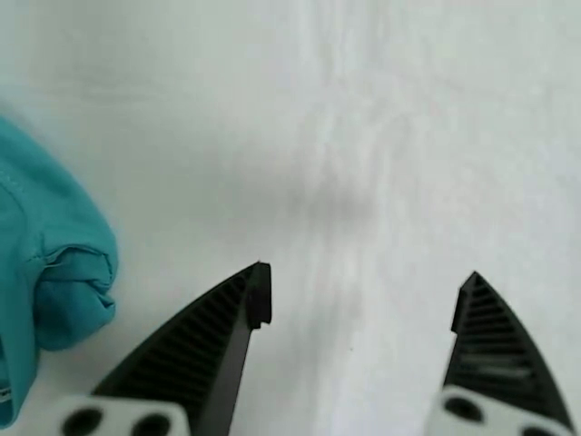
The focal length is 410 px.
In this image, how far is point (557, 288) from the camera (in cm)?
15.6

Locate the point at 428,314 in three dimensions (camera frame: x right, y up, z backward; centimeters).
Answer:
(5.6, -3.9, -16.6)

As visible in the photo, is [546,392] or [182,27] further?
[182,27]

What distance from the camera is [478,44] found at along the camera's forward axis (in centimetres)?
15.4

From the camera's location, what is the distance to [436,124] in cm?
15.9

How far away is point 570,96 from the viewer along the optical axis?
15.0 cm

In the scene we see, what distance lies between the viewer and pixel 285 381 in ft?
0.590

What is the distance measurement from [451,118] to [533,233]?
0.054m

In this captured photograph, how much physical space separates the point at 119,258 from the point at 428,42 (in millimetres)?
160

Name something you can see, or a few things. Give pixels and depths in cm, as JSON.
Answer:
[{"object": "bunched teal shirt", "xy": [45, 263], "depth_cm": 16.1}]

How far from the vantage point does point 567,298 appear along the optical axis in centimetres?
15.6

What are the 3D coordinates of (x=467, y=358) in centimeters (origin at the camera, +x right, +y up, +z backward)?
(3.8, -3.0, -8.8)

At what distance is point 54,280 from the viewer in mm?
168

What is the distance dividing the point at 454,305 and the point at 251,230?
88 mm

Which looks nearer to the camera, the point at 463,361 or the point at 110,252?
the point at 463,361

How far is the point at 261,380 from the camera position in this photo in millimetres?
182

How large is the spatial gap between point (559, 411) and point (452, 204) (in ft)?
0.316
